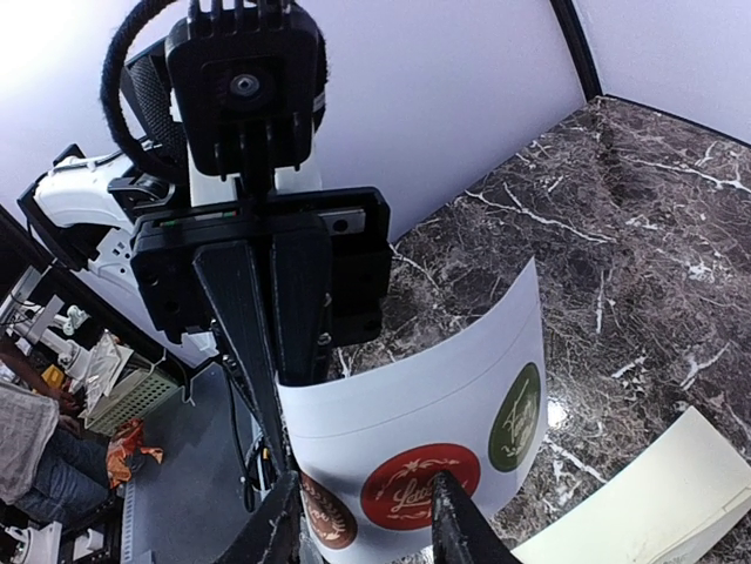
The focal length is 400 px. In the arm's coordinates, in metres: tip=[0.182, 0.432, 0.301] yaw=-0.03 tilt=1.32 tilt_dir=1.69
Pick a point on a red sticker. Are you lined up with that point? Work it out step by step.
Red sticker: at (397, 492)
Going straight down, the gripper lands at: (366, 487)
Offset right in the image ≈ 0.008 m
Offset up in the image ≈ -0.002 m
Image right, in the arm's axes = (cos(yaw), sin(yaw)) = (cos(-0.03), sin(-0.03)) = (1.000, -0.030)
Image up, in the arm's axes = (-sin(yaw), cos(yaw)) = (0.030, 1.000)
Move = offset right · image right + offset up · image up = 0.008 · (1.000, -0.030) + (-0.002) · (0.030, 1.000) = (0.008, -0.002) m
Target = tip + move = (0.182, 0.432) + (0.008, -0.002) = (0.190, 0.430) m
Length of the move = √(0.008² + (-0.002)²) = 0.008 m
Lined up (within 0.02 m)? 0.008 < 0.02, so yes
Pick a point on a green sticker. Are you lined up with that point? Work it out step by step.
Green sticker: at (514, 428)
Going straight down, the gripper lands at: (366, 487)
Offset right in the image ≈ 0.039 m
Offset up in the image ≈ 0.012 m
Image right, in the arm's axes = (cos(yaw), sin(yaw)) = (cos(-0.03), sin(-0.03)) = (1.000, -0.030)
Image up, in the arm's axes = (-sin(yaw), cos(yaw)) = (0.030, 1.000)
Move = offset right · image right + offset up · image up = 0.039 · (1.000, -0.030) + 0.012 · (0.030, 1.000) = (0.039, 0.011) m
Target = tip + move = (0.182, 0.432) + (0.039, 0.011) = (0.221, 0.443) m
Length of the move = √(0.039² + 0.011²) = 0.041 m
Lined up (within 0.02 m)? 0.041 ≥ 0.02, so no
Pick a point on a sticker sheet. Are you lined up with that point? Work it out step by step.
Sticker sheet: at (458, 408)
Going straight down, the gripper lands at: (366, 487)
Offset right in the image ≈ 0.030 m
Offset up in the image ≈ 0.011 m
Image right, in the arm's axes = (cos(yaw), sin(yaw)) = (cos(-0.03), sin(-0.03)) = (1.000, -0.030)
Image up, in the arm's axes = (-sin(yaw), cos(yaw)) = (0.030, 1.000)
Move = offset right · image right + offset up · image up = 0.030 · (1.000, -0.030) + 0.011 · (0.030, 1.000) = (0.030, 0.010) m
Target = tip + move = (0.182, 0.432) + (0.030, 0.010) = (0.212, 0.442) m
Length of the move = √(0.030² + 0.010²) = 0.032 m
Lined up (within 0.02 m)? 0.032 ≥ 0.02, so no
